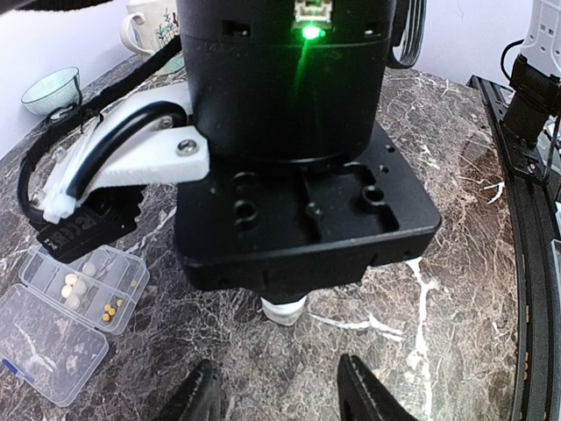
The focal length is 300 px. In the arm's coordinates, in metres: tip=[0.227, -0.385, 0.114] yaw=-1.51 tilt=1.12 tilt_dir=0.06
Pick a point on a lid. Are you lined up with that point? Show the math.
Lid: at (49, 348)
Spot straight below the gripper: (280, 397)
Error right in the picture ≈ -0.189 m
Error up in the picture ≈ 0.016 m
Picture right, in the arm's axes = (cos(yaw), sin(yaw)) = (cos(-1.51), sin(-1.51)) = (0.061, -0.998)
Picture up, in the arm's axes = (-sin(yaw), cos(yaw)) = (0.998, 0.061)
Move = error right × picture right + error up × picture up = -0.189 × (0.061, -0.998) + 0.016 × (0.998, 0.061) = (0.004, 0.190) m
New position = tip + move = (0.227, -0.385) + (0.004, 0.190) = (0.231, -0.195) m
Length of the move = √(0.004² + 0.190²) = 0.190 m
Lined up (within 0.02 m)? 0.190 ≥ 0.02, so no
